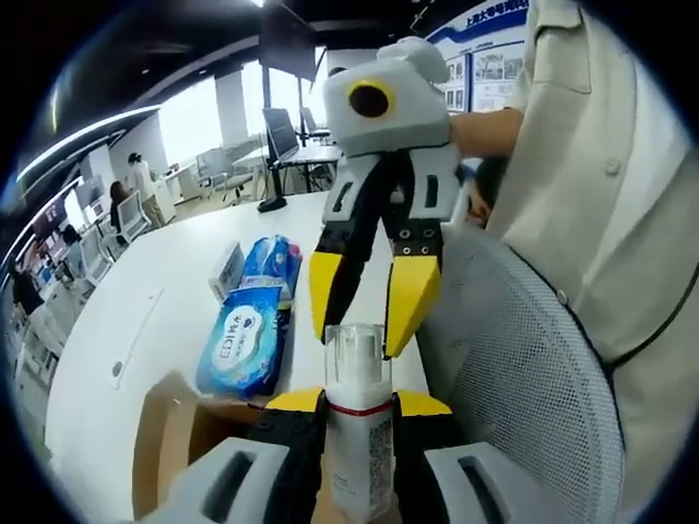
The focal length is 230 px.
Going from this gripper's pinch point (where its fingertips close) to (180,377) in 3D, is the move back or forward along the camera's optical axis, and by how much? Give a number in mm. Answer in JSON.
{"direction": "forward", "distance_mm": 39}

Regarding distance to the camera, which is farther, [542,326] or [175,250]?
[175,250]

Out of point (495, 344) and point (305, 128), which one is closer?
point (495, 344)

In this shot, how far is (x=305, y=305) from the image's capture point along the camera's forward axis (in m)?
0.376

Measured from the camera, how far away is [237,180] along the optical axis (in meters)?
2.295

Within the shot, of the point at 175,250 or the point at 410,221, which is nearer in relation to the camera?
the point at 410,221

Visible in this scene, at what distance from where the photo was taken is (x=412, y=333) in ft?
0.333

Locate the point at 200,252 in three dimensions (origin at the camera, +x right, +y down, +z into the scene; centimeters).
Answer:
(-44.8, -9.2, 52.9)

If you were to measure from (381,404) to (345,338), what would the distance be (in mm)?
36

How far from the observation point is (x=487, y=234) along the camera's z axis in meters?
0.256

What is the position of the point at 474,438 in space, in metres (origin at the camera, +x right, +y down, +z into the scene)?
(0.137, 0.184, 0.207)

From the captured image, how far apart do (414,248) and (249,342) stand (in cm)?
25.5

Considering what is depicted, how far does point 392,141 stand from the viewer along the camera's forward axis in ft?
0.409

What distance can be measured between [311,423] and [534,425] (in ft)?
0.705

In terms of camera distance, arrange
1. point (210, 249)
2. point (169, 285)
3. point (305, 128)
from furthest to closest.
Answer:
point (305, 128) > point (210, 249) > point (169, 285)

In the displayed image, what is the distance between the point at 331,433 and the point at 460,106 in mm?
2488

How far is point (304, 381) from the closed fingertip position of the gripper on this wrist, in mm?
184

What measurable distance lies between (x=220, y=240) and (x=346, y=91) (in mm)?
616

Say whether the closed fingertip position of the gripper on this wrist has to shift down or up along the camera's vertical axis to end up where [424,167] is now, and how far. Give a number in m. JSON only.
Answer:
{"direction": "up", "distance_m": 0.121}

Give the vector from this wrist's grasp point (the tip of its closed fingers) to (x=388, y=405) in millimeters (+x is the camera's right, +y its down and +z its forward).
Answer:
(16, 7, -25)

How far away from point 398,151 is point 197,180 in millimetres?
4610

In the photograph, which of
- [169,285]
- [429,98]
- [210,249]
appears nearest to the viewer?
[429,98]

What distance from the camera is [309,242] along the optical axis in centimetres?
51.6

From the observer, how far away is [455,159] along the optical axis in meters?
0.116

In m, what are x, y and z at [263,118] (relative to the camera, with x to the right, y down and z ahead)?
(-0.376, -0.650, 0.664)

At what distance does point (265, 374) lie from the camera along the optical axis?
0.244 metres

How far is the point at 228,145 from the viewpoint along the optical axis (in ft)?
10.531
